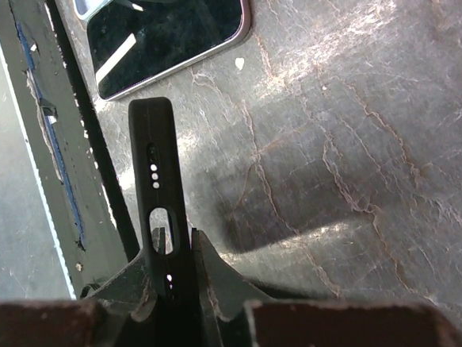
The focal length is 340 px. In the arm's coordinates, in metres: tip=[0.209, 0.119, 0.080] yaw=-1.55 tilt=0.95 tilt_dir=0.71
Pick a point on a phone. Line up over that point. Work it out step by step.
Phone: at (151, 36)
Where the gripper would land: (265, 200)
Gap right in the picture ≈ -0.089 m
Gap up in the picture ≈ 0.106 m
Picture right, in the arm's axes = (cos(yaw), sin(yaw)) = (cos(-1.55), sin(-1.55)) = (0.021, -1.000)
Picture up, in the arm's axes = (-sin(yaw), cos(yaw)) = (1.000, 0.021)
Move = gap right * picture right + gap up * picture up = -0.089 * (0.021, -1.000) + 0.106 * (1.000, 0.021) = (0.104, 0.091) m
Target = tip + move = (0.209, 0.119) + (0.104, 0.091) = (0.313, 0.210) m
Length of the move = sqrt(0.104^2 + 0.091^2) = 0.138 m
Already lined up (within 0.02 m)? 0.138 >= 0.02, so no
